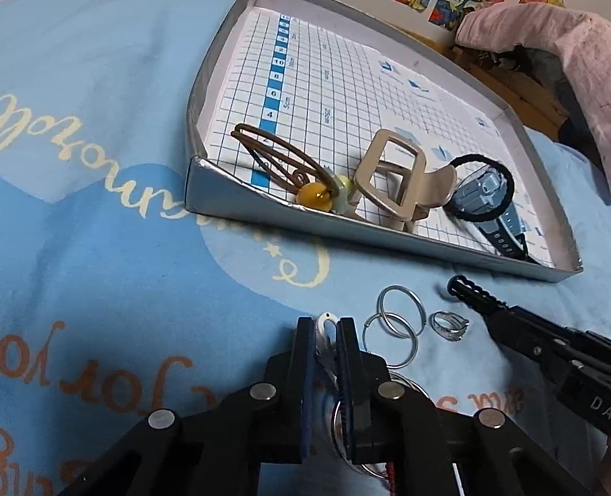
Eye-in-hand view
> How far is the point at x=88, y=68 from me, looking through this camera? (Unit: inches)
5.3 inches.
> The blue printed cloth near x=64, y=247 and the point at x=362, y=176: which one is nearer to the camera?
The blue printed cloth near x=64, y=247.
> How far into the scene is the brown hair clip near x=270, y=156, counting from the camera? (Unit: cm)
15.2 centimetres.
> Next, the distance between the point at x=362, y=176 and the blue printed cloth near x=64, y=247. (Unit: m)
0.140 metres.
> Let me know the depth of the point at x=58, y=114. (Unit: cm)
11.1 centimetres.
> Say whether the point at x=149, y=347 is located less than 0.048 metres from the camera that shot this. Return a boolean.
False
